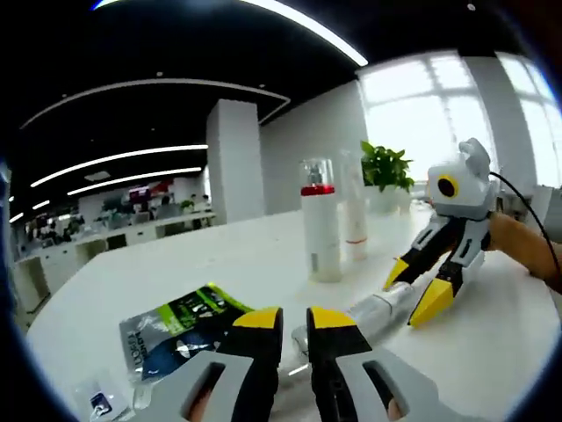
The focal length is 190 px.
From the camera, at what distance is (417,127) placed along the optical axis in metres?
1.652

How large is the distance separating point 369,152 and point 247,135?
2.382m

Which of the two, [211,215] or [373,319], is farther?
[211,215]

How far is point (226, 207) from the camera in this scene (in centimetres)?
257.8

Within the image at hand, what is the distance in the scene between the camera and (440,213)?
17.4 centimetres

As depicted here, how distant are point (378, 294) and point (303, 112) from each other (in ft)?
11.275

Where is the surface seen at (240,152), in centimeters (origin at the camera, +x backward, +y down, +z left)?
(-266.0, -107.4, 77.2)

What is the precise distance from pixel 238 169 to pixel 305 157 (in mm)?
1164

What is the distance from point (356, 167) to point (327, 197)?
102 millimetres

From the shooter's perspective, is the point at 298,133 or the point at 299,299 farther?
the point at 298,133

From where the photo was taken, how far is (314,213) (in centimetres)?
23.2

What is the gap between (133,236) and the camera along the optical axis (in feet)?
5.066

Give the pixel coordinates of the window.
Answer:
(421, 123)

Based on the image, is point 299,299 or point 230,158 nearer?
point 299,299

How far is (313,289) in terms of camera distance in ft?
0.746

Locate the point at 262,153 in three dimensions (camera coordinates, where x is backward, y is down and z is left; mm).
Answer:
(-3958, -1545, 612)

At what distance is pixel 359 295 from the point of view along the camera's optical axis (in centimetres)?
19.6

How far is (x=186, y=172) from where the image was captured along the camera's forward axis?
4.526 metres
